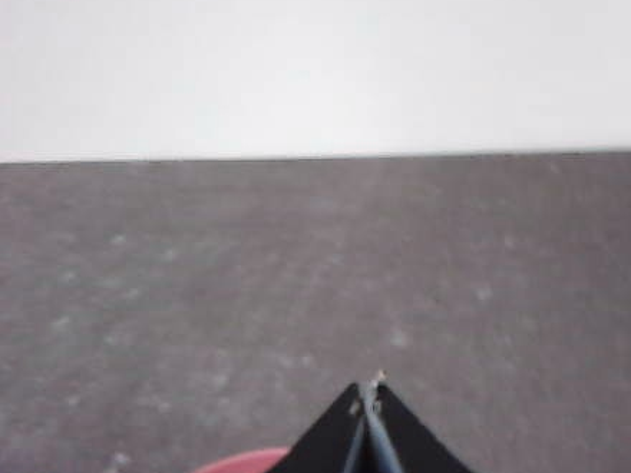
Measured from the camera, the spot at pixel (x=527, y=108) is 0.74m away.
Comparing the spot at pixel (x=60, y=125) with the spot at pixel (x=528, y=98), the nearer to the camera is the spot at pixel (x=528, y=98).
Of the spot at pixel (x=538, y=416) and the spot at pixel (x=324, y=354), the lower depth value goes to the spot at pixel (x=538, y=416).
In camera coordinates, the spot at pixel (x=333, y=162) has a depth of 0.82m.
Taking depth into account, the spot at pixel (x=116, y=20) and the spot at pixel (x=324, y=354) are 0.53m apart.
